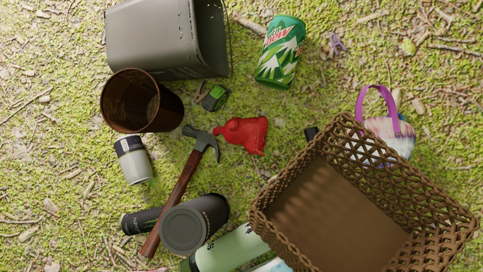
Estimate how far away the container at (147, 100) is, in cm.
76.6
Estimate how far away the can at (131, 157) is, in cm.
82.2
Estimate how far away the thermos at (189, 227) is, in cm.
69.1
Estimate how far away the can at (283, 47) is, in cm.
75.2
